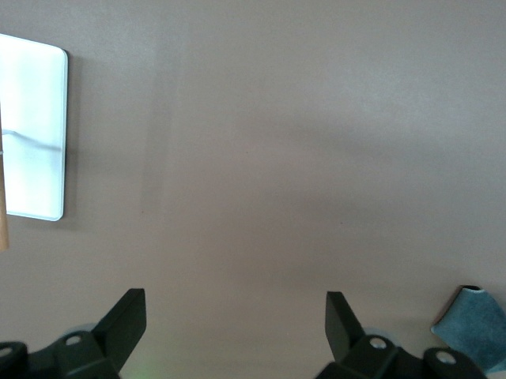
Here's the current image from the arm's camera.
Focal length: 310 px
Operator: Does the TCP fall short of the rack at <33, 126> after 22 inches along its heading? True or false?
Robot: False
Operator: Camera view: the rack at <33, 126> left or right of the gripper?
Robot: Should be left.
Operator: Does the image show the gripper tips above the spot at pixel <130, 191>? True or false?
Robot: False.
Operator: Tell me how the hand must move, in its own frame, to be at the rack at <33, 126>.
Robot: Go 11.4 inches left, 5.1 inches up and 10.1 inches forward.
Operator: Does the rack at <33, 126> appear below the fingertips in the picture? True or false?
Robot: False.
